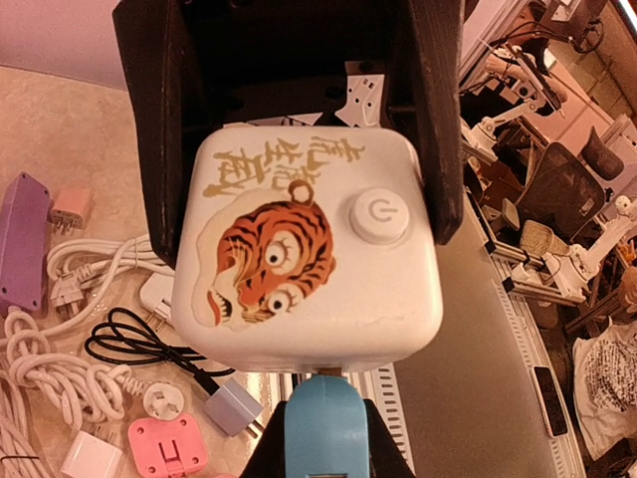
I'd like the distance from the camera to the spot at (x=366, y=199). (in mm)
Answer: About 72 mm.
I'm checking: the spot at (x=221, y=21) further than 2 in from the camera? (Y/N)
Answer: Y.
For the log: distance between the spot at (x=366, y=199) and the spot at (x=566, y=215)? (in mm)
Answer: About 1966 mm.
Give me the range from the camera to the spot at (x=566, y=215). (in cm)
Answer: About 154.4 cm.
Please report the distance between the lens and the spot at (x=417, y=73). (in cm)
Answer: About 7.5 cm.
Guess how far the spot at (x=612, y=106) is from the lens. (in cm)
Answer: About 325.5 cm.
